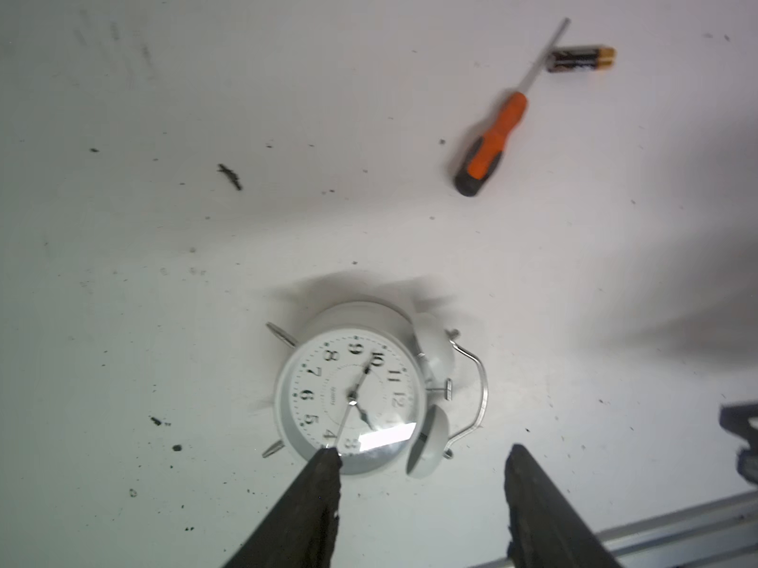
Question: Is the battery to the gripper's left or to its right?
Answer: right

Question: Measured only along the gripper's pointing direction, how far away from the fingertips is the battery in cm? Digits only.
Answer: 23.6

